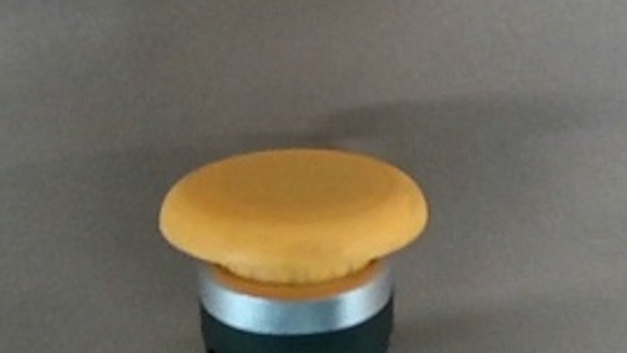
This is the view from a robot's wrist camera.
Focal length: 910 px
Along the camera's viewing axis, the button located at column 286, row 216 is 14 centimeters out.
